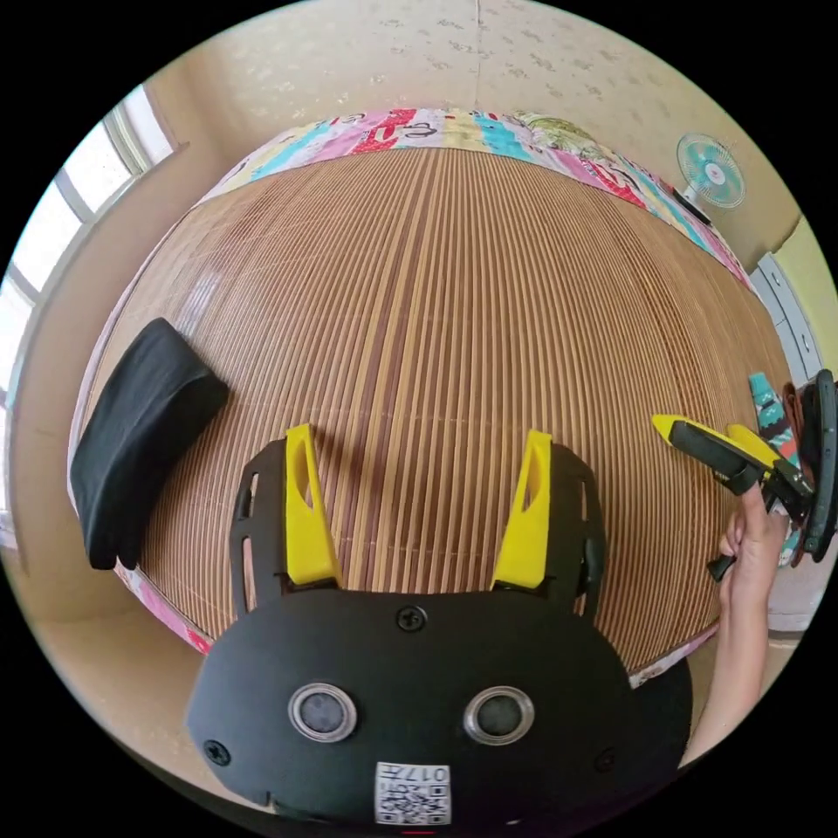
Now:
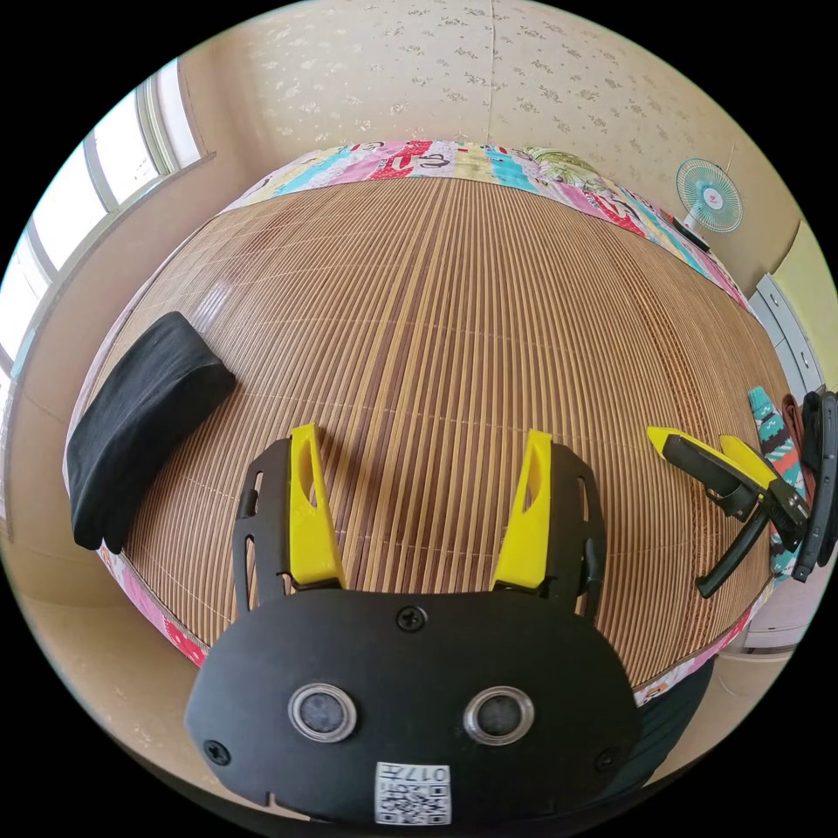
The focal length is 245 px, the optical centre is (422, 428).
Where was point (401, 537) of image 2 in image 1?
[405, 541]
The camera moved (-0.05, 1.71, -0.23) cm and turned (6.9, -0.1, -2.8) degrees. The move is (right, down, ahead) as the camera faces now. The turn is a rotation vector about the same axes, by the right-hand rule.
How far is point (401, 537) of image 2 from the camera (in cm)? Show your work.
In image 1: (405, 541)
Lens distortion: small
Corrected for the turn = (405, 541) rotated by (-6.9, 0.1, 2.8) degrees = (398, 578)
Shift in y = 578 − 537 = 41 px
Pixels from centre = 578 − 428 = 150 px
Depth = (focal length × move down − pixels from centre × move ahead) ÷ shift = (245 × 1.71 − 150 × (-0.23)) ÷ 41 = (418.95 − (-34.5)) ÷ 41 = 453.45 ÷ 41 = 11.1 cm
